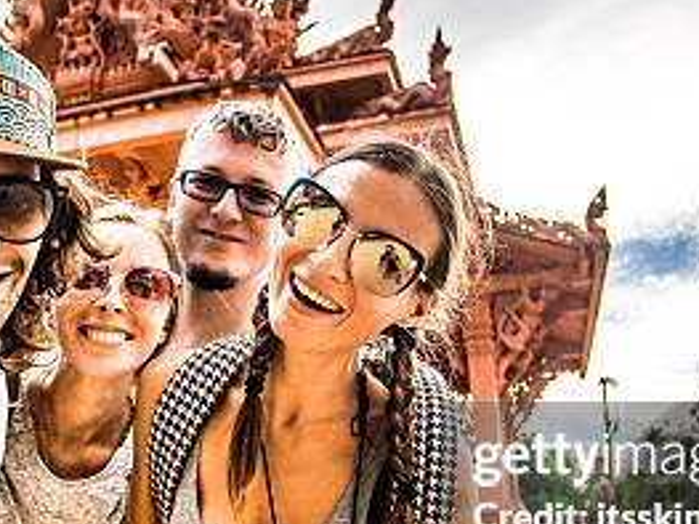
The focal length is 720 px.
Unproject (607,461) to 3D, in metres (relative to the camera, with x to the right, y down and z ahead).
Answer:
(9.05, 7.11, 26.06)

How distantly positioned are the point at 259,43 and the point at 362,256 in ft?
16.3

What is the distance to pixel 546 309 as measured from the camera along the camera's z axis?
399 inches

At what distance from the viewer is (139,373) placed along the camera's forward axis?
2062 mm

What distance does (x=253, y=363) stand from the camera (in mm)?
1773

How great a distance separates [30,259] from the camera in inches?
62.7

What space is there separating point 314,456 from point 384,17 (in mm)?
6374

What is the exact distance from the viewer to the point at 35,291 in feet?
6.22

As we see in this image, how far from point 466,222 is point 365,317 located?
18.9 inches

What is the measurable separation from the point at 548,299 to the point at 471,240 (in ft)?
25.9

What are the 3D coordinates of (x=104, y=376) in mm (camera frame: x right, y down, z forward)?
(-656, 306, 1872)

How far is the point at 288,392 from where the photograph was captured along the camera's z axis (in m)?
1.79

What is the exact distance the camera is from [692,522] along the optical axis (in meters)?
44.0

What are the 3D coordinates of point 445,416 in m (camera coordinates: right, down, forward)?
(0.21, 0.34, 1.60)

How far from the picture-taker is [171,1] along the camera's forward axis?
7.31 metres

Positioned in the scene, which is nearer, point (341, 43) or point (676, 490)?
point (341, 43)

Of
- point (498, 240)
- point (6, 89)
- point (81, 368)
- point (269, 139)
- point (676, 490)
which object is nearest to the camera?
point (6, 89)

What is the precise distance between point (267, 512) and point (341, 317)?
0.50 m

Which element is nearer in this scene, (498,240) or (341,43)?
(341,43)

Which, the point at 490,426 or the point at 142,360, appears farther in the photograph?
the point at 490,426

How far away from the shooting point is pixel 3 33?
776 cm

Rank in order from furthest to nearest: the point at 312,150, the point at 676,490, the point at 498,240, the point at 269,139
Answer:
the point at 676,490, the point at 498,240, the point at 312,150, the point at 269,139

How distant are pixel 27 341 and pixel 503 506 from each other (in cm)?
981
